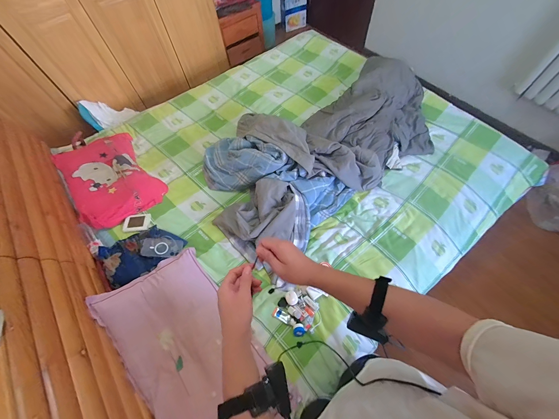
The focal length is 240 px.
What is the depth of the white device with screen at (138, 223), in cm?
118.1
